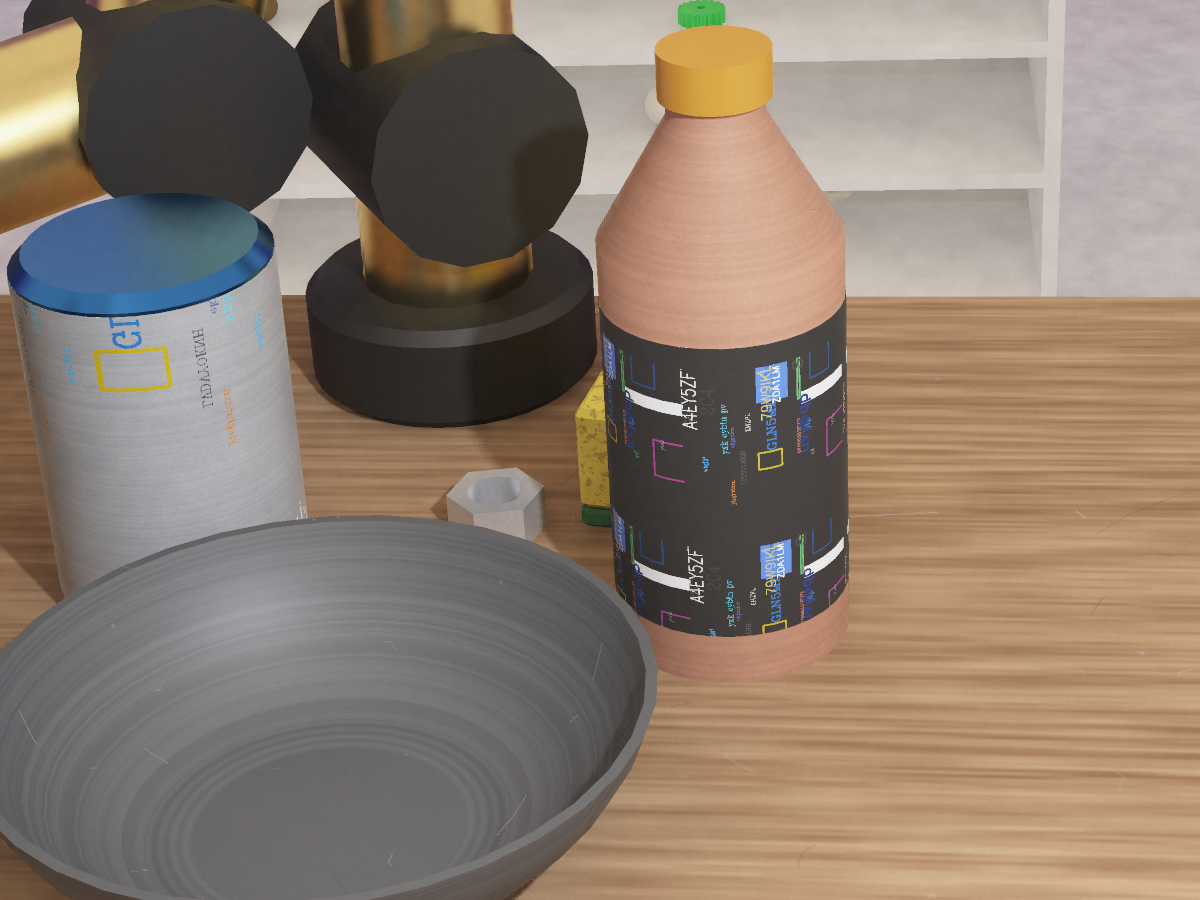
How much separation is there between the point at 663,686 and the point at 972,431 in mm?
168

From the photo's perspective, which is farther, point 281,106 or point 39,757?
point 281,106

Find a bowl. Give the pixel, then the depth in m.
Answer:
(321, 716), 0.745 m

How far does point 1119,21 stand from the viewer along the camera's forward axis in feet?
12.406

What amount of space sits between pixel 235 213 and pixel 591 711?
182 mm

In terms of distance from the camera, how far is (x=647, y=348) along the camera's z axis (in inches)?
28.24

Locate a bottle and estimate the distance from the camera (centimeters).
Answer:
(726, 376), 71.3 centimeters

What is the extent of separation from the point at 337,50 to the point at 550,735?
267 mm

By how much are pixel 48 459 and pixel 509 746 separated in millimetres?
160

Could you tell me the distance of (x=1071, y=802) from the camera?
704 mm

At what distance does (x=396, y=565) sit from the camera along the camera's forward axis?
0.756m

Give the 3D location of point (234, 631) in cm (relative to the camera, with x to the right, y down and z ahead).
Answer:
(-9.9, 4.9, 75.2)

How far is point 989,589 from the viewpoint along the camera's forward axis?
794 mm

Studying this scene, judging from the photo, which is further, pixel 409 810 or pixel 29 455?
pixel 29 455

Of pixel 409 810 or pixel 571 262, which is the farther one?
pixel 571 262

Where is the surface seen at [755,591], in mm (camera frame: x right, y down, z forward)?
(42, 38, 746)

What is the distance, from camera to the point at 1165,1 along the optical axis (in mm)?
3839

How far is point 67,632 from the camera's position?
725mm

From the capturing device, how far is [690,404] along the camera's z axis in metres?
0.719
